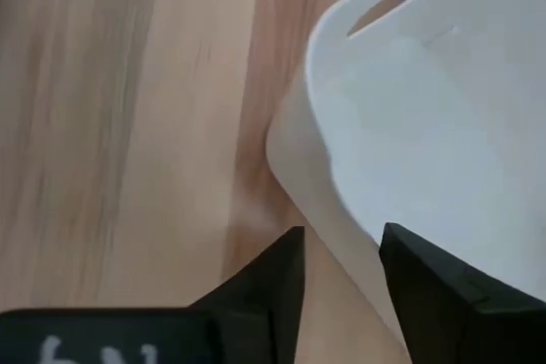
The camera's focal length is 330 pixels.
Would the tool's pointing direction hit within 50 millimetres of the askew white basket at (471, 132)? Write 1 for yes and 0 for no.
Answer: 0
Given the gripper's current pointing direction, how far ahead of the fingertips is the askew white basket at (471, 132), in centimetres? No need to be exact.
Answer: Looks like 10 centimetres.
